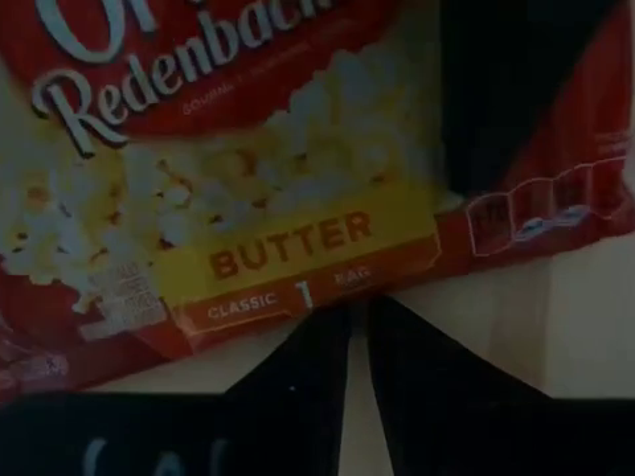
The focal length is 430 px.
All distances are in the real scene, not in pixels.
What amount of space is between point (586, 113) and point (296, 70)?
0.058 m

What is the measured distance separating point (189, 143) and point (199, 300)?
34 millimetres

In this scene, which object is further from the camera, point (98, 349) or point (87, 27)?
point (98, 349)

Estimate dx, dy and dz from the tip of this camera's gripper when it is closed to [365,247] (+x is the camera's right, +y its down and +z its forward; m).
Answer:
(-0.001, -0.018, -0.018)

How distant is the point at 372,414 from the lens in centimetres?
10.2

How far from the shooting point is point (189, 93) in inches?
3.15

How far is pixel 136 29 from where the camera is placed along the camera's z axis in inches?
2.98

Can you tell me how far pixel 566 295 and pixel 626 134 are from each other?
39 mm

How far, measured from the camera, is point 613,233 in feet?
0.314

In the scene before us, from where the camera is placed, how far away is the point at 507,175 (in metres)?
0.088

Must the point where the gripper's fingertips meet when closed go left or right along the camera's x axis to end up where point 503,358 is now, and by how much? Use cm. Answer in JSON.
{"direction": "right", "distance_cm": 3.3}

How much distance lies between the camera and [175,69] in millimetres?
78

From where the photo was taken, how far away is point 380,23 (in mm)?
77

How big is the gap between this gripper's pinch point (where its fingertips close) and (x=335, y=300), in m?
0.016

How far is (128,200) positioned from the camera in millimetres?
86

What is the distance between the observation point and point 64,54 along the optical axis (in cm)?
7.7

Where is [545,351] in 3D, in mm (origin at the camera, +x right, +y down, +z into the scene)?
(55, 27, 101)

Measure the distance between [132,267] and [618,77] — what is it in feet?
0.345

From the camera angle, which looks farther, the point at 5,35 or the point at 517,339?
the point at 517,339

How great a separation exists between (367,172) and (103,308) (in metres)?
0.064

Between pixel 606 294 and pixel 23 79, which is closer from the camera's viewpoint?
pixel 23 79

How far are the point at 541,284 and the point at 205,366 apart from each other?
85 mm

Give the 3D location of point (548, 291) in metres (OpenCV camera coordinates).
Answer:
(0.056, 0.013, 0.103)

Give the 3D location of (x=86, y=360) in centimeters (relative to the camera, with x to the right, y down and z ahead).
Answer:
(-5.3, 2.8, 9.8)
